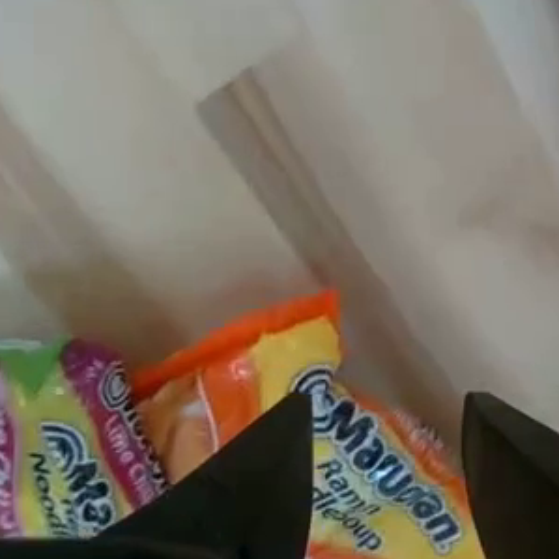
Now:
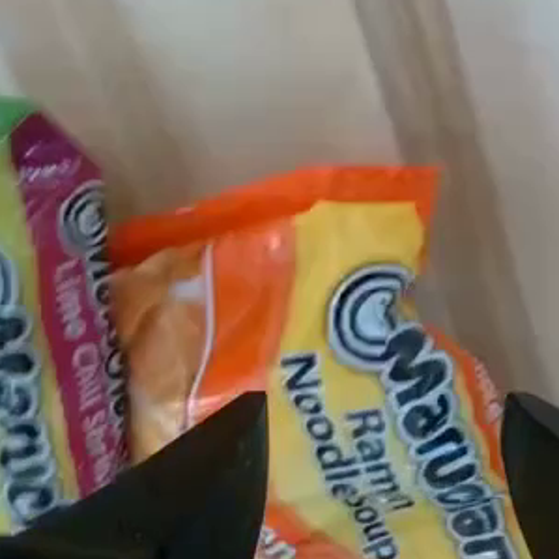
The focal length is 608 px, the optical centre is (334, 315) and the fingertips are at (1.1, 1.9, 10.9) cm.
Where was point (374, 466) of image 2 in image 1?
[344, 493]
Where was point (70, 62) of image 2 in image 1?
[65, 266]
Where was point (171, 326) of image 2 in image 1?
[187, 434]
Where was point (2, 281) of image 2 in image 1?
[77, 446]
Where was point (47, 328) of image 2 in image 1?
[108, 461]
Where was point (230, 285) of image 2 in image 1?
[220, 400]
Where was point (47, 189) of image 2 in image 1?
[89, 381]
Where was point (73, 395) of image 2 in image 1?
[135, 498]
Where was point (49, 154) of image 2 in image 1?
[86, 361]
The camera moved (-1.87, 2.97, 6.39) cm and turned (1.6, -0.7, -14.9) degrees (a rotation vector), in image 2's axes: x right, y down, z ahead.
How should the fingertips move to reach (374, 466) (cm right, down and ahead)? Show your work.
Match in image 1: (344, 493)
Lens distortion: small
Without the rotation = (344, 493) rotated by (-1.6, 0.7, 14.9) degrees = (303, 509)
Shift in x = 303 - 374 = -71 px
Pixels from centre = 303 - 334 = -31 px
Depth = (focal length * move right - pixels from centre * move ahead) / shift = (608 * (-1.87) - (-31) * 6.39) / (-71) = (-1136.96 - (-198.09)) / (-71) = -938.87 / (-71) = 13.2 cm
Right of the camera = (x - centre x) * depth / focal length = (374 - 334) * 13.2 / 608 = 0.9 cm
Down from the camera = (y - centre y) * depth / focal length = (466 - 315) * 13.2 / 608 = 3.3 cm
Offset = (right, down, depth) - fingertips = (0.9, 3.3, 13.2) - (1.1, 1.9, 10.9) = (-0.2, 1.4, 2.3) cm
Between the fingers? no
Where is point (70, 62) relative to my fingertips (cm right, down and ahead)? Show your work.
Match in image 1: (65, 266)
Lens distortion: small
Without the rotation = (65, 266) rotated by (-1.6, 0.7, 14.9) degrees = (94, 217)
Shift in y = 217 - 62 = 155 px
Pixels from centre = 217 - 315 = -98 px
Depth = (focal length * move down - pixels from centre * move ahead) / shift = (608 * 2.97 - (-98) * 6.39) / 155 = (1805.76 - (-626.22)) / 155 = 2431.98 / 155 = 15.7 cm
Right of the camera = (x - centre x) * depth / focal length = (70 - 334) * 15.7 / 608 = -6.8 cm
Down from the camera = (y - centre y) * depth / focal length = (62 - 315) * 15.7 / 608 = -6.5 cm
Offset = (right, down, depth) - fingertips = (-6.8, -6.5, 15.7) - (1.1, 1.9, 10.9) = (-7.9, -8.4, 4.8) cm
Between the fingers? no
